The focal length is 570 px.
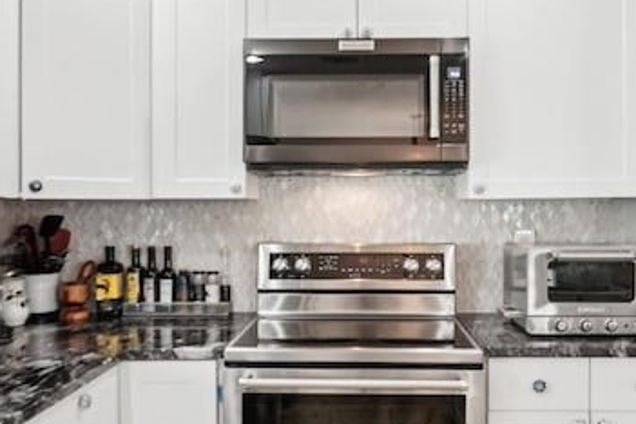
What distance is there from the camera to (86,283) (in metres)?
2.29

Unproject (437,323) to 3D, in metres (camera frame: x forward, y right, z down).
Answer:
(2.06, 0.44, 0.41)

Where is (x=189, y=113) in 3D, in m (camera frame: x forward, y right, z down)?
(2.09, -0.45, -0.35)

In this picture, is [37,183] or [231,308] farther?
[231,308]

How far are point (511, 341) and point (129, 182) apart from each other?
54.6 inches

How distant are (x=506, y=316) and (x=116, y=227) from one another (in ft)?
5.21

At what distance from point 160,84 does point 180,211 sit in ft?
1.80

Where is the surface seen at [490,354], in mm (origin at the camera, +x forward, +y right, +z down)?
(1666, 516, 424)

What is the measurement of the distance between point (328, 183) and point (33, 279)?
1.14m

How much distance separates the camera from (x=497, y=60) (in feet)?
6.48

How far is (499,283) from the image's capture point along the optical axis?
2.26 meters

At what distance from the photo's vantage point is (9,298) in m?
2.08

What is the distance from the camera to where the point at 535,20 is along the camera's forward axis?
196 cm

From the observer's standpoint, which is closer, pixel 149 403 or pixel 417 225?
pixel 149 403

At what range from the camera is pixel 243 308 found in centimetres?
237

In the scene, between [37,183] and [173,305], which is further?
[173,305]

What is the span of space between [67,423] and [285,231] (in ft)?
3.56

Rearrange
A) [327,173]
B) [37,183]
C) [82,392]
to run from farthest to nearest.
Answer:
[327,173], [37,183], [82,392]

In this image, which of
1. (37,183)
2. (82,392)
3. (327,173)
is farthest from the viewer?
(327,173)

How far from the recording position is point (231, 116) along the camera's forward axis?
2084 millimetres

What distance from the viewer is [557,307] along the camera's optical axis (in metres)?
1.77

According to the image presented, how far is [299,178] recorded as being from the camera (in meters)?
2.35

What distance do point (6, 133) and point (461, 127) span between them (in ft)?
4.61
